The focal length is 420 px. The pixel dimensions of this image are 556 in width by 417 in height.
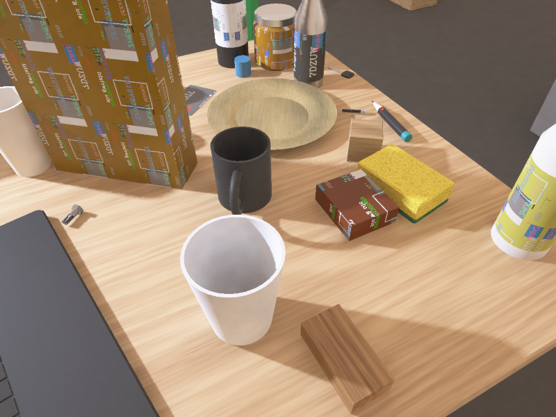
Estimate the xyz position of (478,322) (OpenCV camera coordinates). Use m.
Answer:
(0.198, 0.112, 0.411)

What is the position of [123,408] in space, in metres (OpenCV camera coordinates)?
(-0.128, 0.166, 0.346)

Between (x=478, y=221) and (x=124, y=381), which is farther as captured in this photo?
(x=478, y=221)

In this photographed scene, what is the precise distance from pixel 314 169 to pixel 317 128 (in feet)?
0.275

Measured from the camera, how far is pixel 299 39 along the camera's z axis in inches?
26.44

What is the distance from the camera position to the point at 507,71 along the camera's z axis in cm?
214.0

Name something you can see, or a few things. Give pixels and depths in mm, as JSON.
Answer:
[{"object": "bolt", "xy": [73, 214], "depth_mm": 508}, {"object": "cylinder", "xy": [242, 66], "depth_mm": 744}, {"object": "sponge", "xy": [407, 182], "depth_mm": 507}, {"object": "cup", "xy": [20, 137], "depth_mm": 526}]

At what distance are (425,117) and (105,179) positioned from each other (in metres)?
1.601

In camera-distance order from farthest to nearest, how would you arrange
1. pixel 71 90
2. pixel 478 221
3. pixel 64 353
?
pixel 478 221, pixel 71 90, pixel 64 353

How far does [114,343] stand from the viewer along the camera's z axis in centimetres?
38.6

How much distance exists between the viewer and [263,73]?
0.771 m

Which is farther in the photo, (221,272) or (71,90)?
(71,90)

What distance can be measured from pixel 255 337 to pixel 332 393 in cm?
8.4

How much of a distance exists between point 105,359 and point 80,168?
0.956 ft

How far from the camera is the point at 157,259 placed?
46.9cm

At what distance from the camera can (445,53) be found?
229.0 cm

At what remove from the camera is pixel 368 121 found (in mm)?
581

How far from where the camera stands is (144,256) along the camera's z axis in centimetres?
47.3
